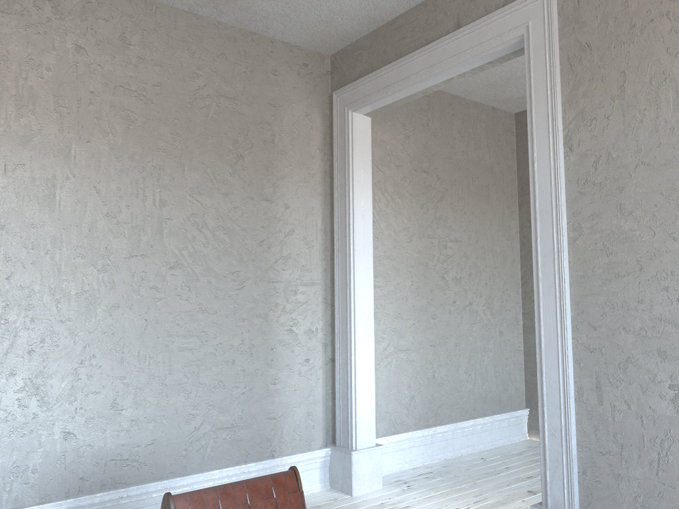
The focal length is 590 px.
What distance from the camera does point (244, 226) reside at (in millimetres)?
4059

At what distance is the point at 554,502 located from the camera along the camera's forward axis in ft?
9.49

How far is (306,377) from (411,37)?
2.48m

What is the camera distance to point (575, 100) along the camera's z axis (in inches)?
115

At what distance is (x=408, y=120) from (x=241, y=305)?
2.26 metres

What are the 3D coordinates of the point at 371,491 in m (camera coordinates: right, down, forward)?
(0.05, 1.69, 4.19)

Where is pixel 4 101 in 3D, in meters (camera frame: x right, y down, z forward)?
(-1.97, -0.84, 3.21)

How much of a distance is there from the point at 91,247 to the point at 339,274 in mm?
1704

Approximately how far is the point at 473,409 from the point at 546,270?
2.74m

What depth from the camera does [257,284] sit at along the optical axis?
409 cm

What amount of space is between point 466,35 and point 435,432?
10.5 feet

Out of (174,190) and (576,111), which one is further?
(174,190)

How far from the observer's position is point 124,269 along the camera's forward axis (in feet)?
11.6

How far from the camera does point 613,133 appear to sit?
2.77 meters

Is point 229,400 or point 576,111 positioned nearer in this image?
point 576,111

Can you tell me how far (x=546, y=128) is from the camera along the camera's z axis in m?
3.02

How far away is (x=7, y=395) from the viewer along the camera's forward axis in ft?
10.2

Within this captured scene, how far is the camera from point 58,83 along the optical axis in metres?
3.39

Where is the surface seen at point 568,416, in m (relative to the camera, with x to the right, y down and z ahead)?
(0.99, 0.79, 2.85)

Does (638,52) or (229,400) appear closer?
(638,52)

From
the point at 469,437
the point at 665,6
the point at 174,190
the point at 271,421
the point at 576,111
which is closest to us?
the point at 665,6

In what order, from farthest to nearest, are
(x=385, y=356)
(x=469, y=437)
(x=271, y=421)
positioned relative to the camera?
1. (x=469, y=437)
2. (x=385, y=356)
3. (x=271, y=421)

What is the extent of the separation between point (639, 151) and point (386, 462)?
122 inches
